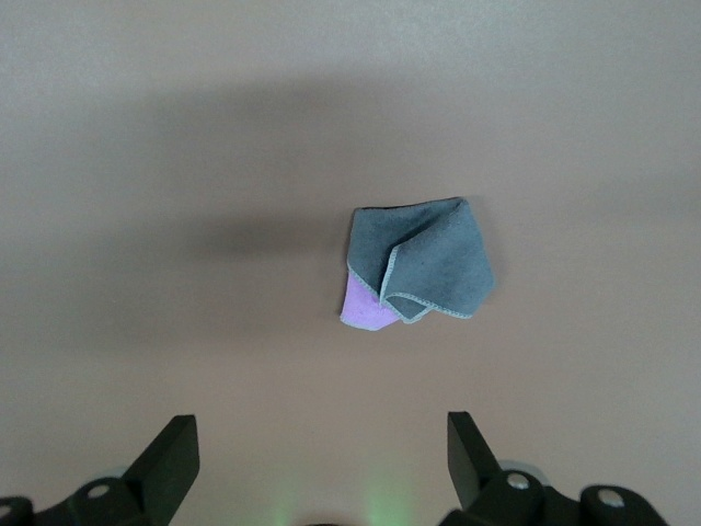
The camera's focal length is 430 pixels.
Operator: Say the depth of the grey cloth @ (x=417, y=256). Report lengths in centimeters. Digits only.
Robot: 39.2
Operator: Verify: TCP axis passes within 4 cm of the grey cloth @ (x=417, y=256).
Robot: No
